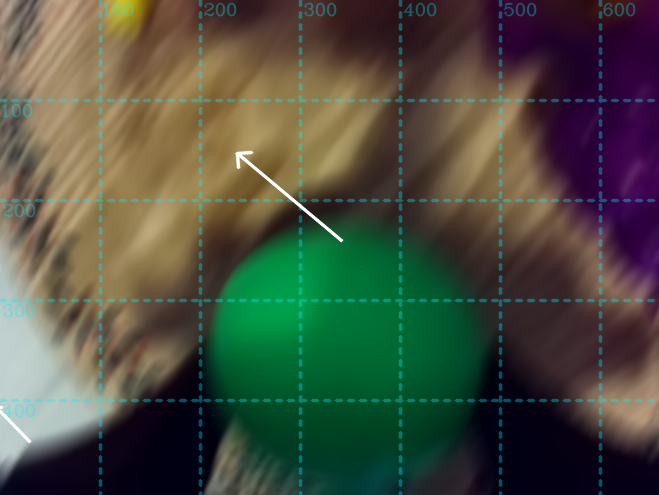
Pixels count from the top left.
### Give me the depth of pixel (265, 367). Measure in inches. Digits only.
3.9

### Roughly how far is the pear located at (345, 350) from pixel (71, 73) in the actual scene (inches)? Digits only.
5.0

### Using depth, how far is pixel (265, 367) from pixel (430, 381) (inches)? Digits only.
1.3

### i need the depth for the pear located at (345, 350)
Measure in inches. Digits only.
3.8

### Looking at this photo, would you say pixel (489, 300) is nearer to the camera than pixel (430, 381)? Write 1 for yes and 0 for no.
0

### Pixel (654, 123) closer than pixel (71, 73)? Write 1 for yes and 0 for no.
1

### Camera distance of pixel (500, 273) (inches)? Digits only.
5.4

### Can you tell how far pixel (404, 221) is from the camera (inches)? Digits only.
5.5

